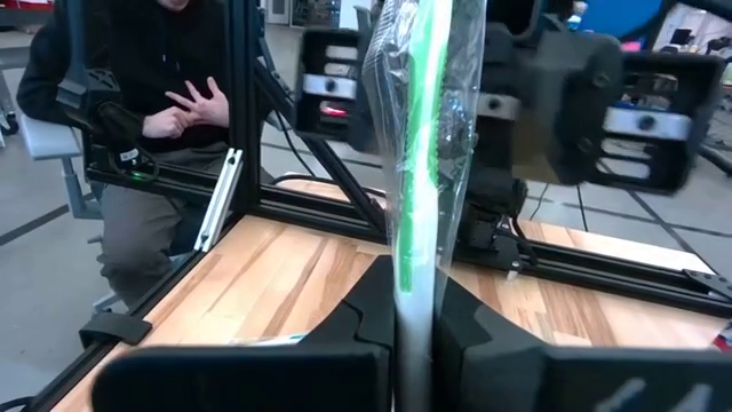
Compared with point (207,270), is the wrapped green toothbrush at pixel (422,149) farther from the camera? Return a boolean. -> false
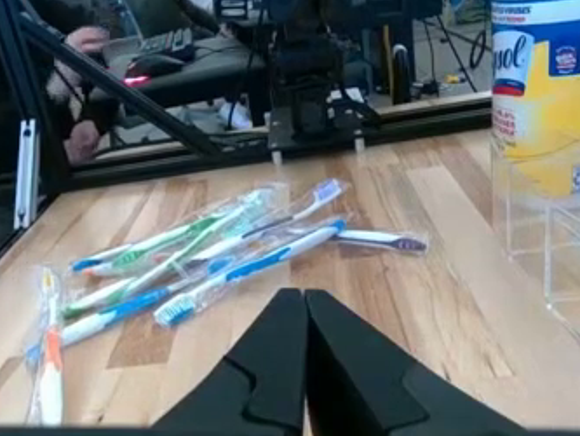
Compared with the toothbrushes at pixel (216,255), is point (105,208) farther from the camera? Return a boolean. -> true
